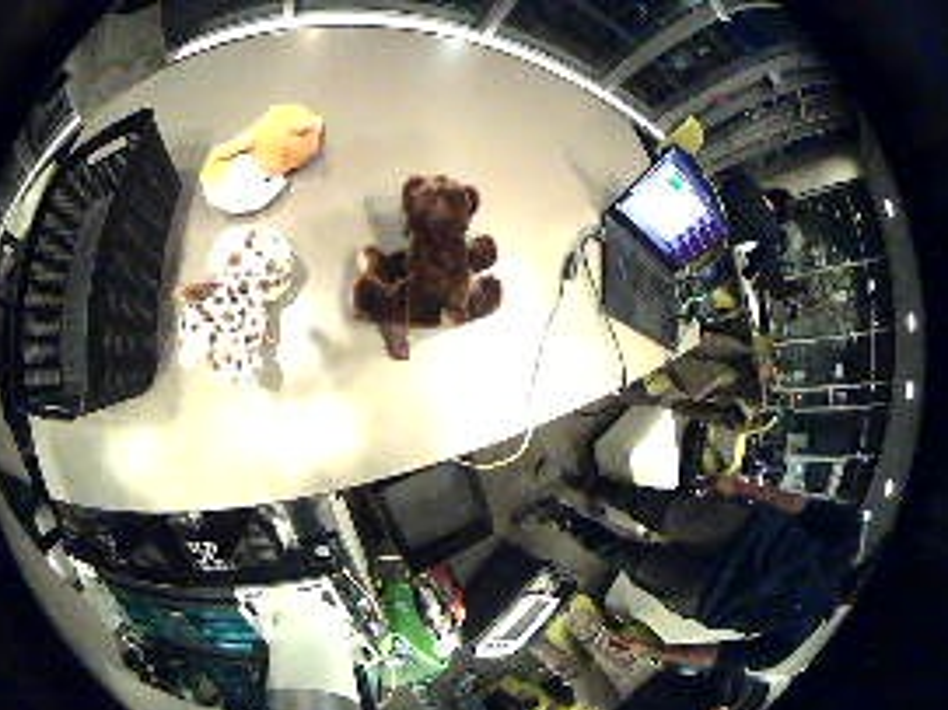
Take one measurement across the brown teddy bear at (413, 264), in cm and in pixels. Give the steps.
Actual span ≈ 15.1 cm
Opposite edges: (354, 297), (467, 235)
Apparent span = √((467 - 354)² + (297 - 235)²) = 129 px
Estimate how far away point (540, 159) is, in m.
0.463
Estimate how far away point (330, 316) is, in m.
0.307
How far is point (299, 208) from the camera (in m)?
0.298
